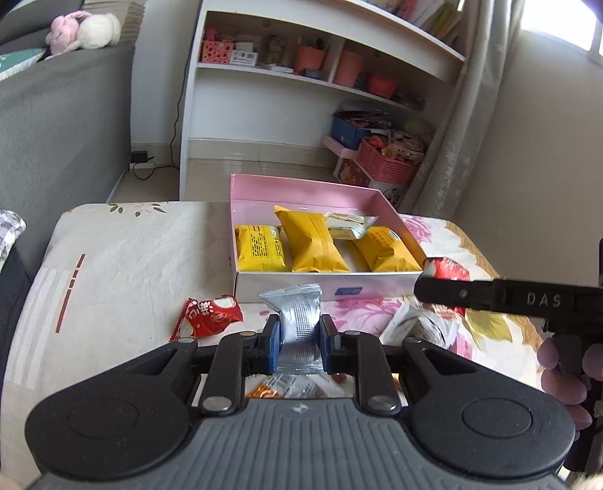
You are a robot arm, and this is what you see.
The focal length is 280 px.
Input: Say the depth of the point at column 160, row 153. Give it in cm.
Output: 100.4
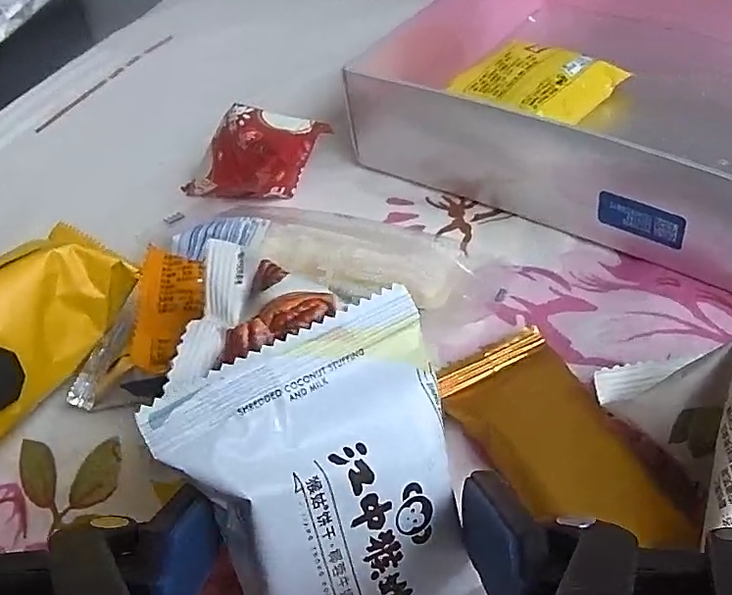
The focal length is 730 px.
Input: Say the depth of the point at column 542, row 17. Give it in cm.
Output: 39.1
